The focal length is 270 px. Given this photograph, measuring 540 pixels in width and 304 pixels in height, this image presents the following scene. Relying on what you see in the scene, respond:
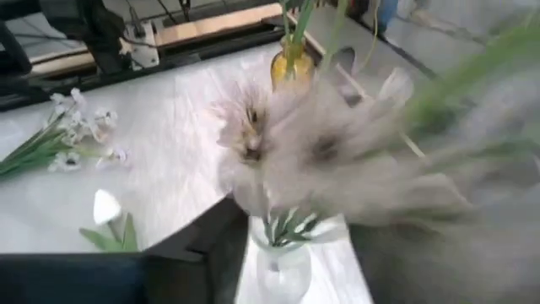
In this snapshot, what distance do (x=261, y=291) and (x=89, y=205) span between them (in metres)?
0.259

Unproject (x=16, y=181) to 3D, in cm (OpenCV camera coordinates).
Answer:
(-37.5, 4.2, 39.2)

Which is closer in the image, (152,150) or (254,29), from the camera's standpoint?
(152,150)

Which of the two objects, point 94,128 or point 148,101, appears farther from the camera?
point 148,101

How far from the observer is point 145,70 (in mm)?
532

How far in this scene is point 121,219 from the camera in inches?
13.30

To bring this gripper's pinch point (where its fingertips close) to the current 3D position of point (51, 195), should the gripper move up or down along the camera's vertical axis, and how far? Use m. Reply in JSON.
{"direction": "down", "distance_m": 0.040}

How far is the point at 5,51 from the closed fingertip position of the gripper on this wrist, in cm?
29.5

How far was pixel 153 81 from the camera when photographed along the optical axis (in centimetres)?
52.7

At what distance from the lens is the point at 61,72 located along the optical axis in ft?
1.731

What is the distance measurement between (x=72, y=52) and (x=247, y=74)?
0.388 m

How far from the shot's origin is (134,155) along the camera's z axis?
1.361 ft

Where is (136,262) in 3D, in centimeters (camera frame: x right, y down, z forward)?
(-1.8, 1.4, 3.6)

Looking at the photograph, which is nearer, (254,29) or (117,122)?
(117,122)

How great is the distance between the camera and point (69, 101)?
0.467 meters

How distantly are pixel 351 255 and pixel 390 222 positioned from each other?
26.7 cm

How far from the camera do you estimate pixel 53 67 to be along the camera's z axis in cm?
54.1

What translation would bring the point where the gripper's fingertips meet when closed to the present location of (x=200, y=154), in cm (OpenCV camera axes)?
(-12.2, -1.6, 30.3)

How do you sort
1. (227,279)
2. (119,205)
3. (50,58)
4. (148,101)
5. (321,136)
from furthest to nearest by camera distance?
(50,58)
(148,101)
(119,205)
(321,136)
(227,279)

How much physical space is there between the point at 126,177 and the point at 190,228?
37.3 cm

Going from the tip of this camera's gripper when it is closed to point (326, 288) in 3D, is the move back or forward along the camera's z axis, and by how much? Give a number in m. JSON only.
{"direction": "forward", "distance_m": 0.185}

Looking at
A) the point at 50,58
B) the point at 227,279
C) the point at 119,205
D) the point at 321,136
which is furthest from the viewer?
the point at 50,58

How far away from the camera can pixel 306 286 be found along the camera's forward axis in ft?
0.971

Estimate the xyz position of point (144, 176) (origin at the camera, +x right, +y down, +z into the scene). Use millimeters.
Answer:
(-186, 33, 391)

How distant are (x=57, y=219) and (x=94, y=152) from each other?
0.107 meters

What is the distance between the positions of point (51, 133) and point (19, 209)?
11.7 centimetres

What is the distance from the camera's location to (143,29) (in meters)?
0.597
